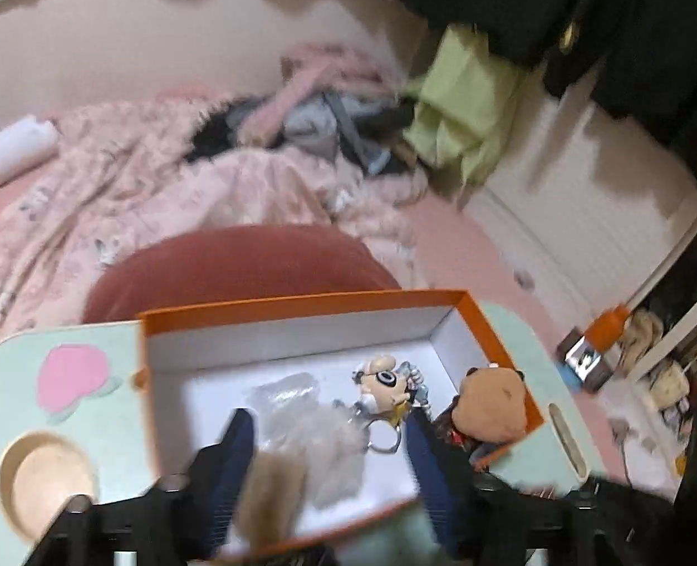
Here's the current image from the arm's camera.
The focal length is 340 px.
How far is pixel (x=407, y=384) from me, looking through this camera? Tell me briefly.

Depth: 9.4 inches.

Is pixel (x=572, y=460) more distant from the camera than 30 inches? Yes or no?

No

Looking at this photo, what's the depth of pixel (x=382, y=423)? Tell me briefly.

About 9.1 inches from the camera.

